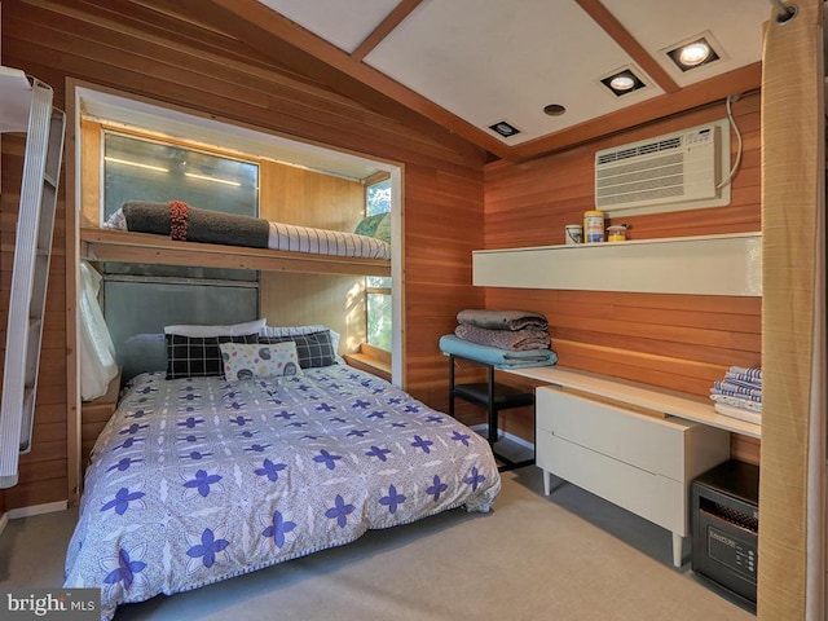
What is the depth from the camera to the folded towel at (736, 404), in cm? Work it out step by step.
Edge pixels: (710, 397), (761, 407)
Physical size across the view ≈ 20.3 cm
Size in the image = √((761 − 710)² + (407 − 397)²) = 52 px
Focal length ≈ 420 px
Depth = focal length × physical size ÷ size in the image = 420 × 20.3 ÷ 52 = 164.0 cm
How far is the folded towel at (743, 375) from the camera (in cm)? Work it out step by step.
Edge pixels: (726, 372), (761, 376)
Physical size across the view ≈ 14.4 cm
Size in the image = √((761 − 726)² + (376 − 372)²) = 35 px
Depth = focal length × physical size ÷ size in the image = 420 × 14.4 ÷ 35 = 172.8 cm
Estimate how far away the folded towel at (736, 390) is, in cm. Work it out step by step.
Edge pixels: (711, 388), (761, 396)
Physical size across the view ≈ 20.1 cm
Size in the image = √((761 − 711)² + (396 − 388)²) = 51 px
Depth = focal length × physical size ÷ size in the image = 420 × 20.1 ÷ 51 = 165.5 cm
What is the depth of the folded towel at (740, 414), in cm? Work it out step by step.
Edge pixels: (714, 408), (761, 419)
Physical size across the view ≈ 19.0 cm
Size in the image = √((761 − 714)² + (419 − 408)²) = 48 px
Depth = focal length × physical size ÷ size in the image = 420 × 19.0 ÷ 48 = 166.2 cm
